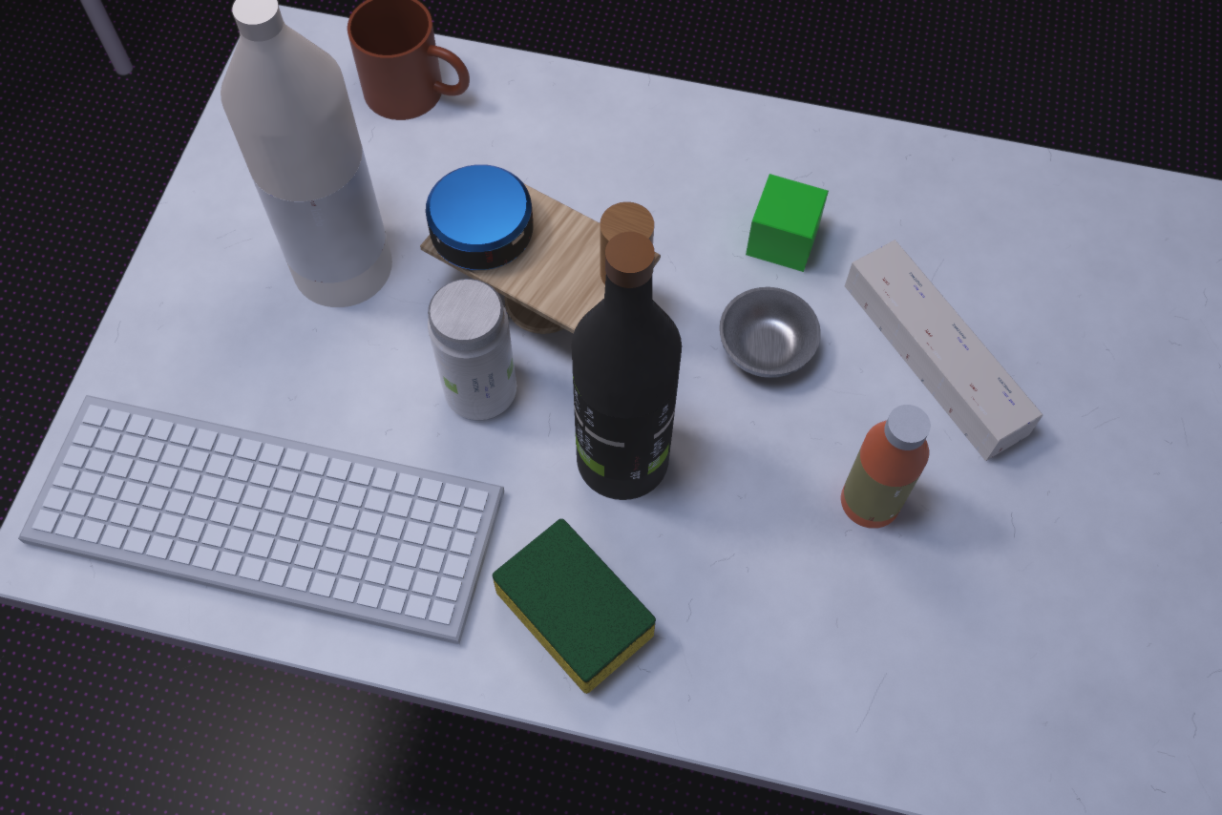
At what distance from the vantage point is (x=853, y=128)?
1.180 metres

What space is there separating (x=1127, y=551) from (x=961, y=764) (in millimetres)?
226

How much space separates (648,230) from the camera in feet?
3.110

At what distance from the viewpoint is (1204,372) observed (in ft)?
3.492

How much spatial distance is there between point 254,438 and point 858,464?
48.2cm

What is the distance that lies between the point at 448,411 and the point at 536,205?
0.187 m

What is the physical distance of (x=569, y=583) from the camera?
93.4 cm

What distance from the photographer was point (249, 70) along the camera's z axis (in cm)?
85.5

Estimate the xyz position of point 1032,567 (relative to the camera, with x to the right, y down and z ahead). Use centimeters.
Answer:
(33.2, 12.6, 98.5)

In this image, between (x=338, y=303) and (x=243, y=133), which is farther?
(x=338, y=303)

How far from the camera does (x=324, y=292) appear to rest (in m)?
1.067

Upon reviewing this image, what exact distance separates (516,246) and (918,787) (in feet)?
1.679

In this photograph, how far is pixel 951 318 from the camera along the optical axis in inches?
40.98

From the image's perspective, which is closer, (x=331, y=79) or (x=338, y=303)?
(x=331, y=79)

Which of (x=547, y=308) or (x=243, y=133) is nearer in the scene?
(x=243, y=133)

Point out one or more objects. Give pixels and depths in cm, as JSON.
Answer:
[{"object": "mug", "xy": [406, 73], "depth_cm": 112.7}, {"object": "bottle", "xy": [625, 377], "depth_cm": 83.3}]

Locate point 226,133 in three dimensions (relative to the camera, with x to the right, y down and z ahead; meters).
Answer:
(-0.361, -0.258, 1.173)

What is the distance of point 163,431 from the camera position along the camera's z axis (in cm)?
101.4
